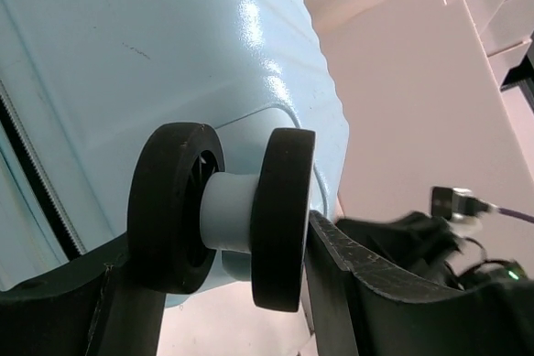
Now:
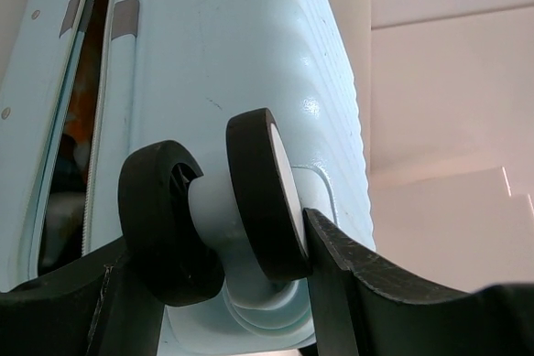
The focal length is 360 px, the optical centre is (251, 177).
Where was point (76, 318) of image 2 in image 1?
on the gripper
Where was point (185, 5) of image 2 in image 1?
out of view
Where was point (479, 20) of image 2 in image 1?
out of view
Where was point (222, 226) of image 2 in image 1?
moved
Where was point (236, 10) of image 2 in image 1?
out of view
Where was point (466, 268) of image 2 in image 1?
[416, 91]
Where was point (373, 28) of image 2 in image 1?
out of view
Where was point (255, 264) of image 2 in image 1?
moved
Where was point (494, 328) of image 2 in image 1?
on the gripper
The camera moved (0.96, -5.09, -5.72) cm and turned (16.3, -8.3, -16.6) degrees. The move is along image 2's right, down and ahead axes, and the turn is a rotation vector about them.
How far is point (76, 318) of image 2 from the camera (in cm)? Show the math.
Match in image 1: it moves with the camera, so can't triangulate
Depth by eye ≈ 6.6 cm
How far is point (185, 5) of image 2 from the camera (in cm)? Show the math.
Match in image 1: out of view, so can't triangulate
Depth by eye ≈ 22.0 cm
